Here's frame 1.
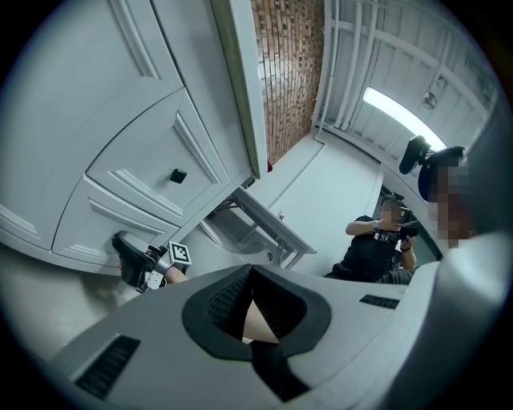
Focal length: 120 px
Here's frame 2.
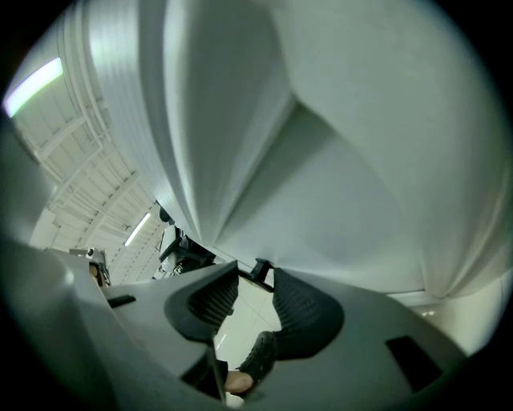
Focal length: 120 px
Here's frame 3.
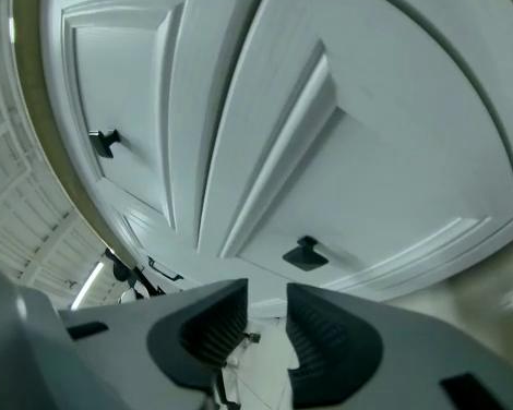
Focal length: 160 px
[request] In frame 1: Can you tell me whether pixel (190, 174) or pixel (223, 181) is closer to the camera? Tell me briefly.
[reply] Depth-wise, of pixel (190, 174) and pixel (223, 181), the nearer is pixel (190, 174).
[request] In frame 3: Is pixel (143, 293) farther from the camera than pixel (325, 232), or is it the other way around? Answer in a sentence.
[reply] Ranking pixel (143, 293) and pixel (325, 232) by depth, the farther comes out as pixel (143, 293).
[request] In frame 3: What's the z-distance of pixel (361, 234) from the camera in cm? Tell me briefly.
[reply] Pixel (361, 234) is at a depth of 11.8 cm.
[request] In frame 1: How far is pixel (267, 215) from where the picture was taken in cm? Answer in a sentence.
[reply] The estimated depth of pixel (267, 215) from the camera is 57.7 cm.
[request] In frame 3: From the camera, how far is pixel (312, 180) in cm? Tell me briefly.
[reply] From the lens, pixel (312, 180) is about 10.0 cm away.
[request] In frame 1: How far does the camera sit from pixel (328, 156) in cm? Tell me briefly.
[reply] The camera depth at pixel (328, 156) is 154.0 cm.
